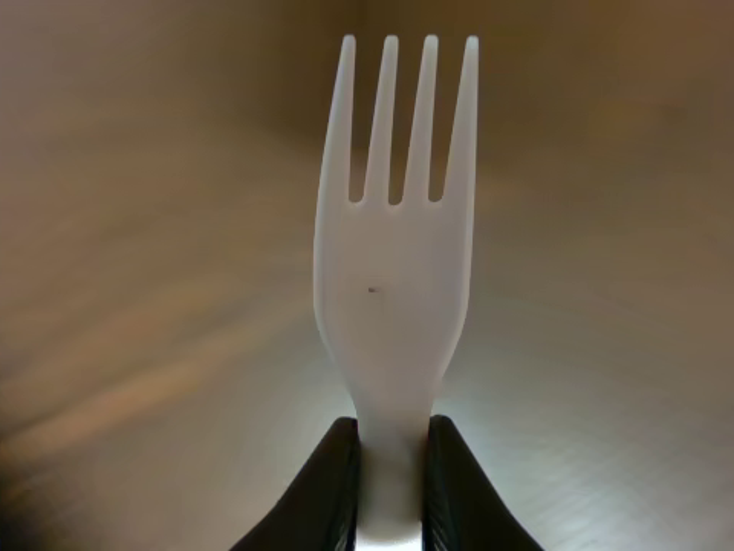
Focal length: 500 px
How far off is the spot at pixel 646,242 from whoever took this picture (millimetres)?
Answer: Roughly 177 millimetres from the viewpoint.
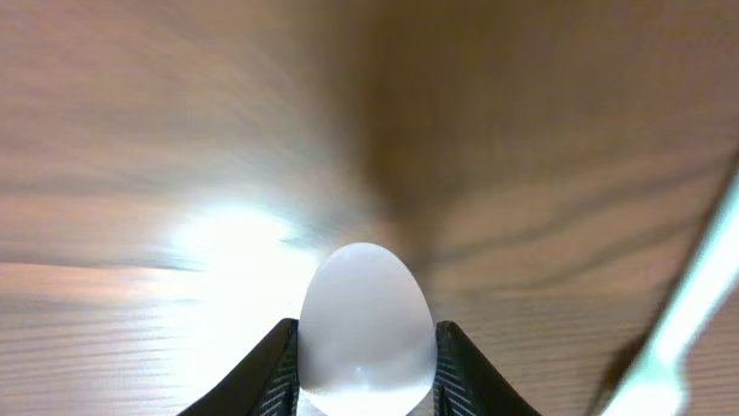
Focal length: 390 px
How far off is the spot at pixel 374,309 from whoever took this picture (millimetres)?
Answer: Roughly 89 millimetres from the viewpoint.
